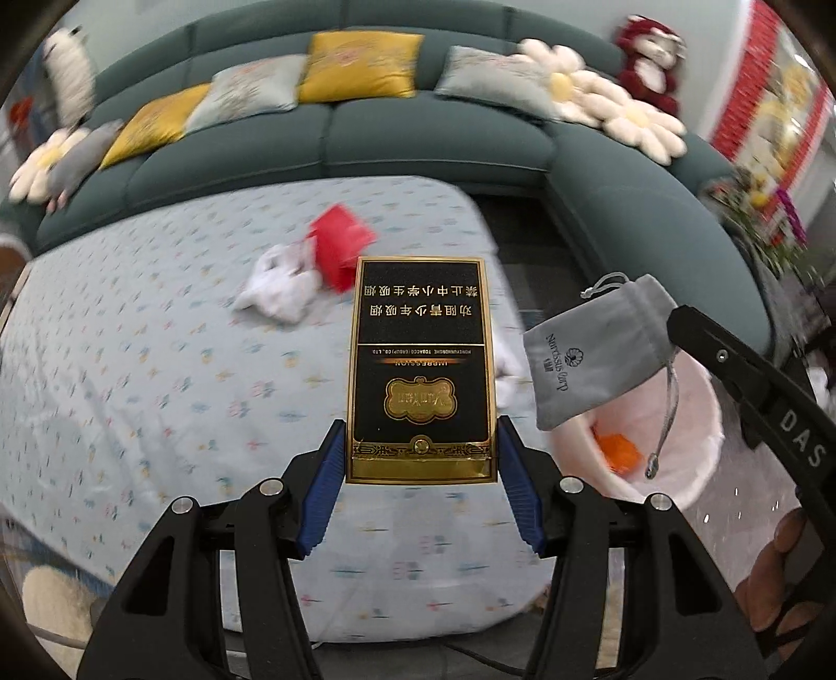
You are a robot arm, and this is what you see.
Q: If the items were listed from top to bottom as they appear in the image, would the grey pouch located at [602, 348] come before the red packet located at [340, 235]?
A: no
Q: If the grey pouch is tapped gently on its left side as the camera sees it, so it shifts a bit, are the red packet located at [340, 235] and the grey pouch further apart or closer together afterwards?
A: further apart
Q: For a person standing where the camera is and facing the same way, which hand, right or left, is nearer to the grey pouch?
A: right
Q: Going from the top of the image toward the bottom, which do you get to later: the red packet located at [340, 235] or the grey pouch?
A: the grey pouch
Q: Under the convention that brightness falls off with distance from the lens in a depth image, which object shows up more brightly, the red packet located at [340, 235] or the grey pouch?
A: the grey pouch
